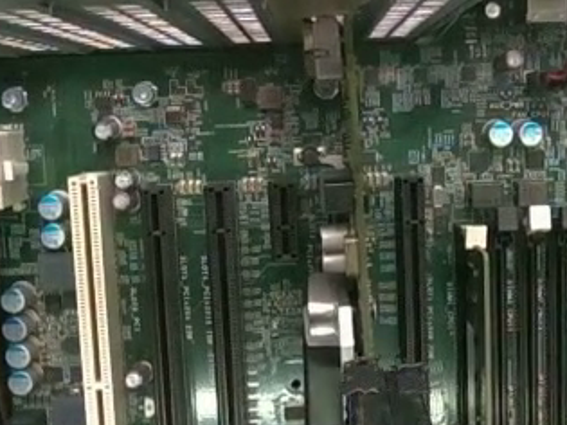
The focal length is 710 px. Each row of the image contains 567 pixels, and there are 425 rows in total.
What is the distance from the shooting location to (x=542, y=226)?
0.211 m

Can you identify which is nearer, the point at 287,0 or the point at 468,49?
the point at 287,0

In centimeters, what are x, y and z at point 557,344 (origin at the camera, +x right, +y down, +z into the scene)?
(9.2, 4.5, 23.4)

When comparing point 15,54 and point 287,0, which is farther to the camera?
point 15,54

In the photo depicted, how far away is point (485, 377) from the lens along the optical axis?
23.2cm

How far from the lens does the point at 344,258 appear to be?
0.579 feet

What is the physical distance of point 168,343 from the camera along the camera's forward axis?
9.38 inches

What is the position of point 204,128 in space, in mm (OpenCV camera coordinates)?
(-25, -27, 232)

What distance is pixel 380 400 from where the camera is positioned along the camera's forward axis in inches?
5.61

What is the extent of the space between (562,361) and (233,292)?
11.3cm

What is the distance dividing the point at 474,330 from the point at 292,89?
3.86 inches

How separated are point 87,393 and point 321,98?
0.119m

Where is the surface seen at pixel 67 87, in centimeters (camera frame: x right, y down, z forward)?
(-6.9, -4.0, 23.2)

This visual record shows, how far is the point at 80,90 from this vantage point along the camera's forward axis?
23.2 cm

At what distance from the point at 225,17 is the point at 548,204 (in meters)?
0.128

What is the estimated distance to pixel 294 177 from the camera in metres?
0.232

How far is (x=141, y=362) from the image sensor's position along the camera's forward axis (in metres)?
0.241

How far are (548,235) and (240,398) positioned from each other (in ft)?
0.375

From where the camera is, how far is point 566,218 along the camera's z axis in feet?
0.695

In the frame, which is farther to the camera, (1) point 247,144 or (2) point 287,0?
(1) point 247,144
